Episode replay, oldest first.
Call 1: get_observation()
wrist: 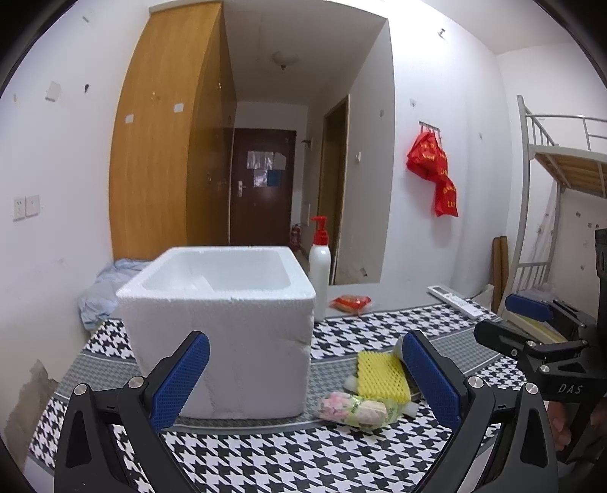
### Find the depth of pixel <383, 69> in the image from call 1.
roughly 1215 mm

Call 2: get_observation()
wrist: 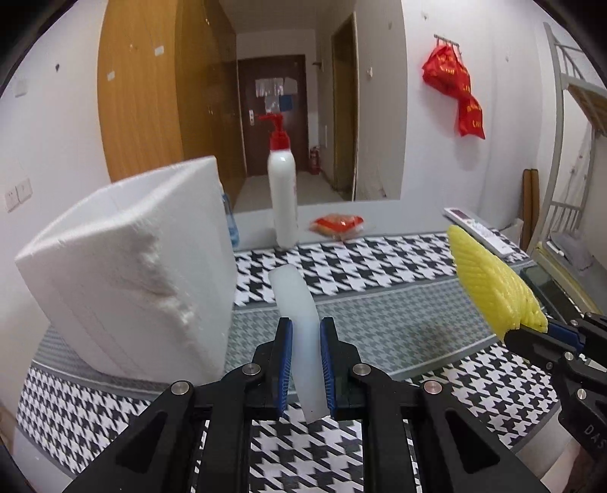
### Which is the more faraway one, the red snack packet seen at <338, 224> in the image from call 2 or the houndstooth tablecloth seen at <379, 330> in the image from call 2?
the red snack packet

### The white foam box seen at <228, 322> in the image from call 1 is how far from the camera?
roughly 175 mm

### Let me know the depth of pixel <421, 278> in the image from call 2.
roughly 286 mm

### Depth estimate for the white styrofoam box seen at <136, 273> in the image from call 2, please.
roughly 101 mm

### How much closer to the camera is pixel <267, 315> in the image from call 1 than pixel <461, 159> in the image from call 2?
986 mm

